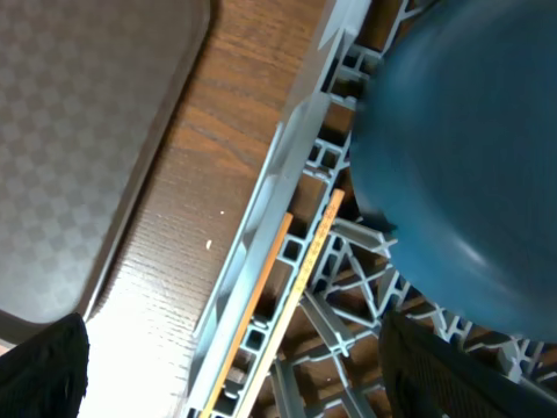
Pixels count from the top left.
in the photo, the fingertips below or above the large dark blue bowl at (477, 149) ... below
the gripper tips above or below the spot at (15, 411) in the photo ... above
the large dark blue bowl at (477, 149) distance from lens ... 167 mm
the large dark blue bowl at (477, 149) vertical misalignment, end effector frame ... up 25 mm
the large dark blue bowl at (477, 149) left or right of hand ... right
